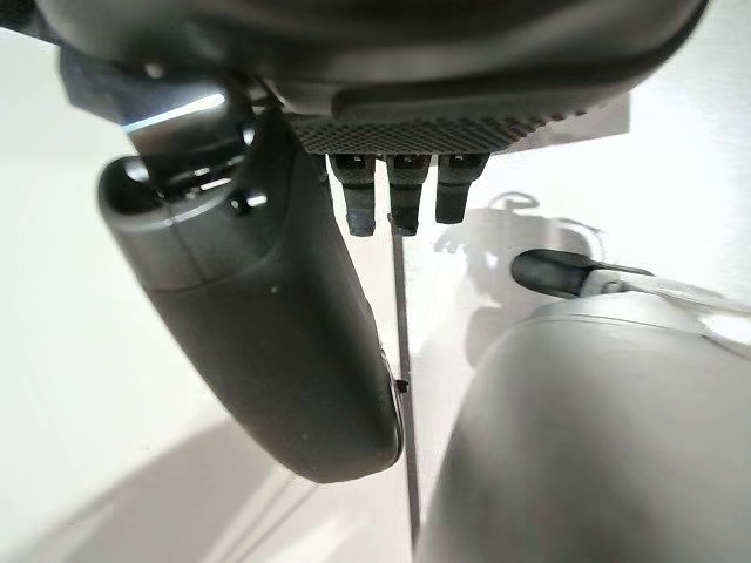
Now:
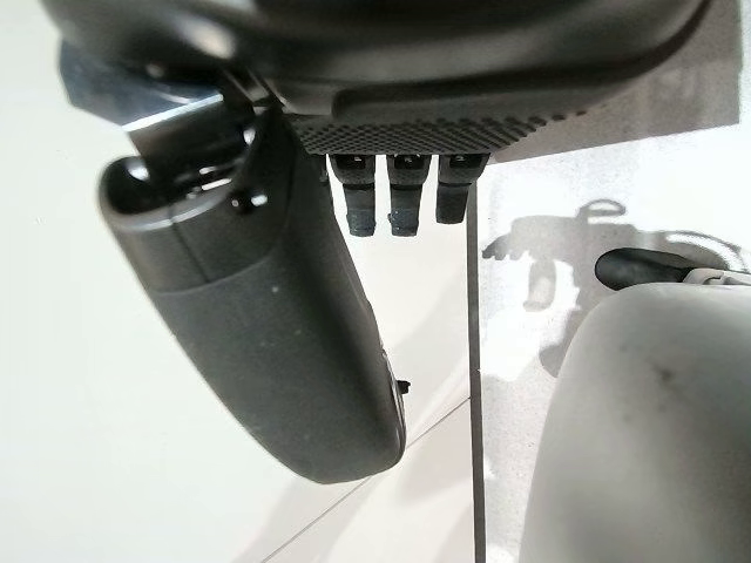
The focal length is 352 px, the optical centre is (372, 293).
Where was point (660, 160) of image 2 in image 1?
[561, 166]
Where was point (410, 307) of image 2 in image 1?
hidden
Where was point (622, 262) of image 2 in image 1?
[535, 262]
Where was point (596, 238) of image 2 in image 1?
[510, 240]
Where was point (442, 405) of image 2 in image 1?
hidden
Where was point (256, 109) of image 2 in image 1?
on the gripper
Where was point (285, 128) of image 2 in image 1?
on the gripper
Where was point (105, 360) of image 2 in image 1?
out of view
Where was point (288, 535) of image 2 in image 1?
out of view
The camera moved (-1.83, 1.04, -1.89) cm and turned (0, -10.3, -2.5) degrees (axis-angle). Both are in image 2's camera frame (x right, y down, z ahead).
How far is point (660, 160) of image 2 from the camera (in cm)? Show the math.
Same point in image 1: (561, 166)
Lens distortion: small
With the camera's turn undone = (561, 166) rotated by (0, 10.3, 2.5) degrees = (659, 161)
Shift in x = 659 − 660 = -1 px, too small to triangulate
Depth by eye ≈ 54.9 cm
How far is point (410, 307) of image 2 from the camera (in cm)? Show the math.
Same point in image 1: hidden, so can't triangulate
Depth by eye ≈ 49.6 cm
